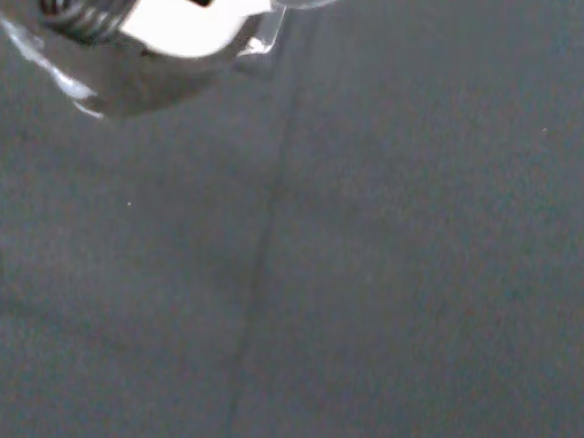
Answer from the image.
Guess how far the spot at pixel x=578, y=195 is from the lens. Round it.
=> approximately 14 inches
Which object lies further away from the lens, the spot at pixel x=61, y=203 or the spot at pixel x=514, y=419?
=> the spot at pixel x=514, y=419
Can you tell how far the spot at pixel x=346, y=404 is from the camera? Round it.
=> approximately 10 inches
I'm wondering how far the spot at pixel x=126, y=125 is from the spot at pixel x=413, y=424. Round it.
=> approximately 6 inches
